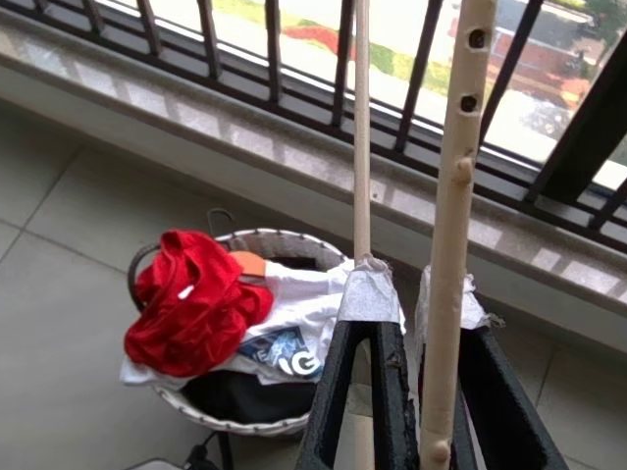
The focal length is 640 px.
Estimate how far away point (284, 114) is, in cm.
119.7
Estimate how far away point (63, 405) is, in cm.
130.1
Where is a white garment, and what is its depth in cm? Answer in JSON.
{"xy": [282, 354], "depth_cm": 101.0}
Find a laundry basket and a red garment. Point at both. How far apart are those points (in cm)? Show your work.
Laundry basket: pixel (273, 243), depth ≈ 111.5 cm
Red garment: pixel (185, 335), depth ≈ 93.6 cm
Gap in the image plane ≈ 18.5 cm
Depth gap = 111.5 - 93.6 = 17.9 cm
Distance = √(gap in the image plane² + depth gap²) = √(18.5² + 17.9²) = 25.7 cm
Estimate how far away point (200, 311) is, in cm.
93.7
